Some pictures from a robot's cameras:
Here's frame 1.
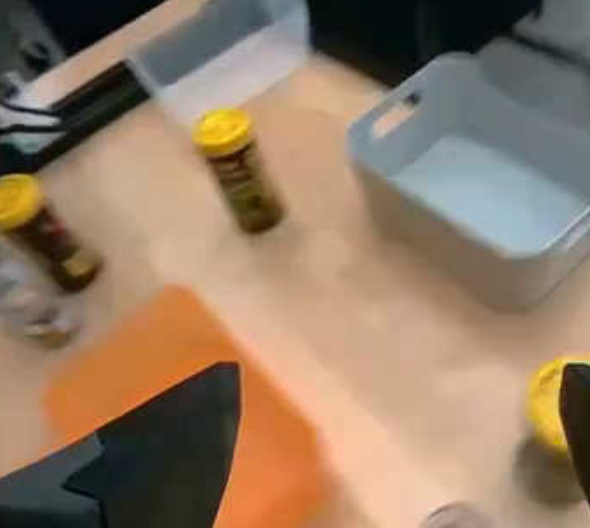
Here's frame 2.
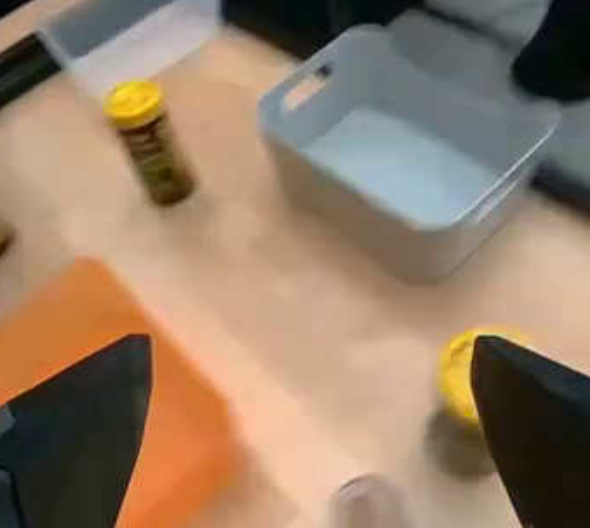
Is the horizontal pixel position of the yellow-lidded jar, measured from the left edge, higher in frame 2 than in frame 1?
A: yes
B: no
B
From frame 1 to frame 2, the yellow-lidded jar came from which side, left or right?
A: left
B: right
B
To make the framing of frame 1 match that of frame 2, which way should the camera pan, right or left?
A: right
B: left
A
